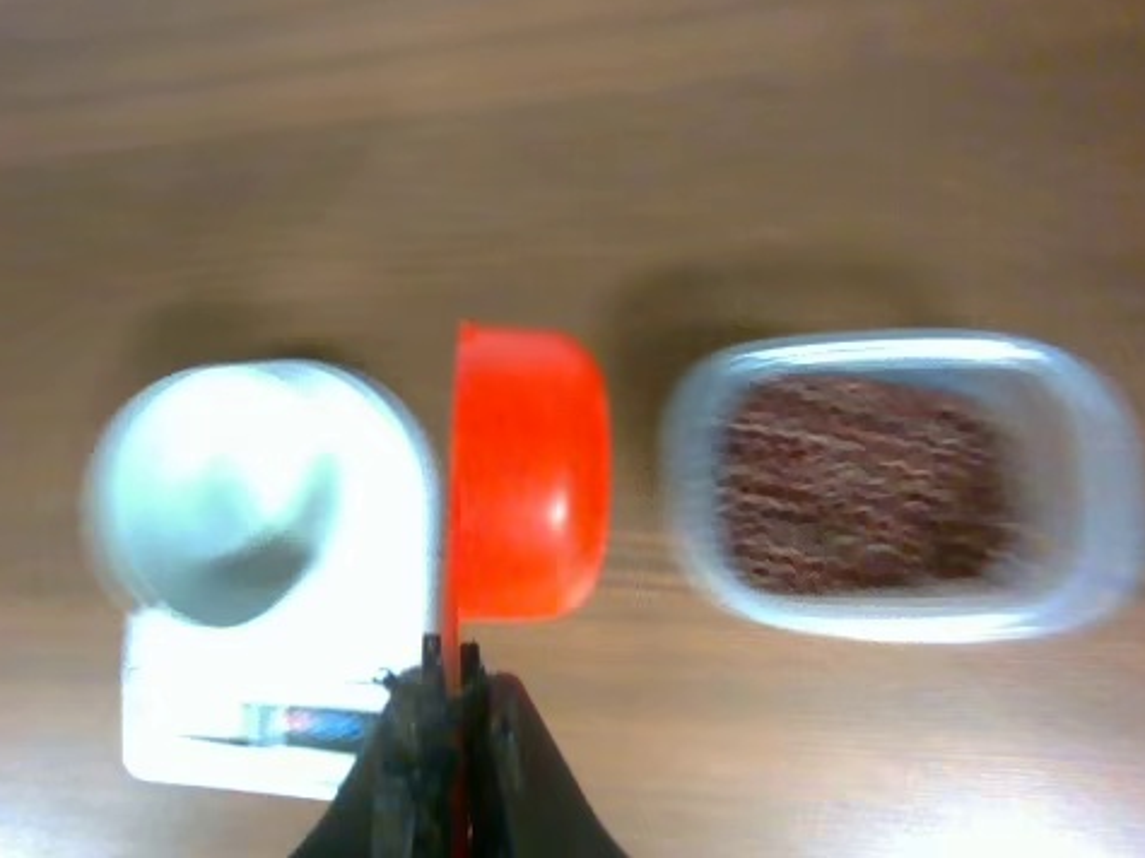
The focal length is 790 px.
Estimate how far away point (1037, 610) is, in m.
0.298
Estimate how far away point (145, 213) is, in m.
0.479
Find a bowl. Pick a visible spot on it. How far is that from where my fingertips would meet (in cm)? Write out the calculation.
Where the fingertips would meet: pixel (471, 708), depth ≈ 9.5 cm
Bowl: pixel (1066, 577), depth ≈ 29.5 cm
Ahead = object depth - fingertip depth = 29.5 - 9.5 = 20.0 cm
Right of the fingertips ≈ 22.7 cm
Down from the fingertips ≈ 2.5 cm
Total distance = √(ahead² + right² + down²) = √(20.0² + 22.7² + 2.5²) = 30.4 cm
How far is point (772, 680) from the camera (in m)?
0.377
